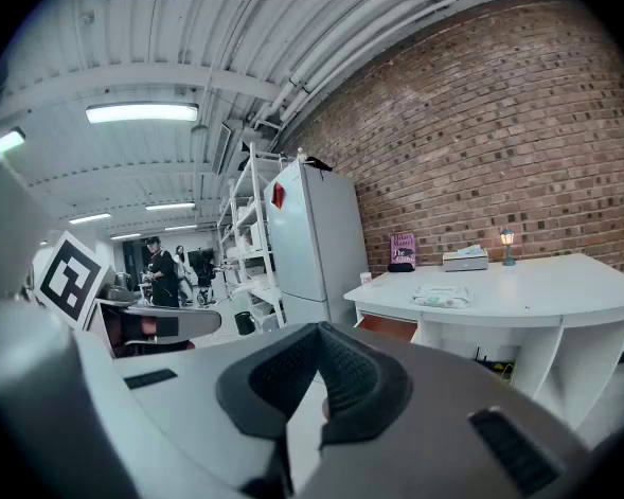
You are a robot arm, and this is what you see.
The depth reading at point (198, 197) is 3.81 m.
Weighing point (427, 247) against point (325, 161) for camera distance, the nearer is point (427, 247).
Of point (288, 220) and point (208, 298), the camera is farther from point (208, 298).
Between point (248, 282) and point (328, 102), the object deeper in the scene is point (248, 282).
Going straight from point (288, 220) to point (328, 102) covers 1.43 m.
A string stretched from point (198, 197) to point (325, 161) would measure 4.05 m.
